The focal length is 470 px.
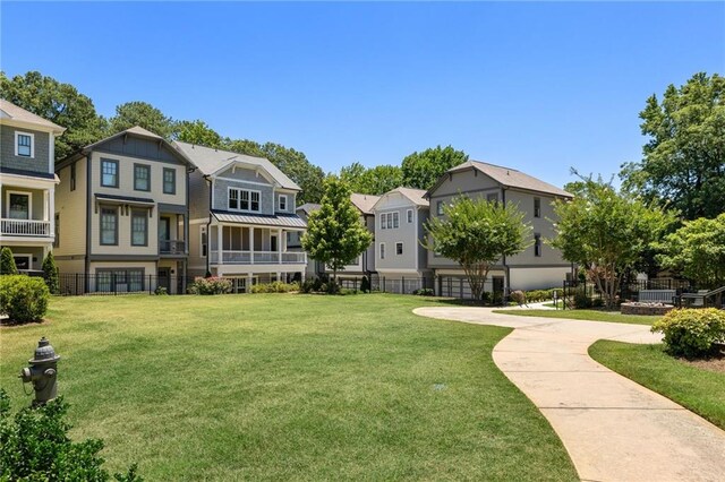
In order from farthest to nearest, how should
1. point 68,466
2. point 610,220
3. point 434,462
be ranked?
1. point 610,220
2. point 434,462
3. point 68,466

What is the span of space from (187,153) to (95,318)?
853 inches

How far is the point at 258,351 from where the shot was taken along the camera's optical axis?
29.9 feet

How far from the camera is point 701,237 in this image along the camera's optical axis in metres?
19.6

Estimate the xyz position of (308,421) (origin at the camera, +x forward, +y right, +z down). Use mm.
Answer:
(5406, -623, 2092)

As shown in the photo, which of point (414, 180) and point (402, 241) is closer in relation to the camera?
point (402, 241)

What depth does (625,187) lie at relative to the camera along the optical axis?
30203 millimetres

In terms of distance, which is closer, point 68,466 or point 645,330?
point 68,466

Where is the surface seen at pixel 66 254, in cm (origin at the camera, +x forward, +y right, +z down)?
(2761, -1751, 77)

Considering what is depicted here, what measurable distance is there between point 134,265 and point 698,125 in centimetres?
3823

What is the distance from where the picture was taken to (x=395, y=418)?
5.48m

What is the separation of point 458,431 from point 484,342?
553cm

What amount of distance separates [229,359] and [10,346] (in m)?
5.04

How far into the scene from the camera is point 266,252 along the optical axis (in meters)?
32.8

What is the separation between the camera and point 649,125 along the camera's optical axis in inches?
1448

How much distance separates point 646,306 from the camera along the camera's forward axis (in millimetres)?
18094

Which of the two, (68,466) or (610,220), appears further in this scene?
(610,220)

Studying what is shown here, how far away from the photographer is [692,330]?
8.45 meters

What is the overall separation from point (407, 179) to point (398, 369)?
180 ft

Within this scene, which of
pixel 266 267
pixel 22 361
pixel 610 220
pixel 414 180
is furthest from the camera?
pixel 414 180

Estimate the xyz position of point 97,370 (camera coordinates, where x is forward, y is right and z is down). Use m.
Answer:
(7.81, -4.42, 2.17)

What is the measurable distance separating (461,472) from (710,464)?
232cm

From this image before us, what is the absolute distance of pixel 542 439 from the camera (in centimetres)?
480
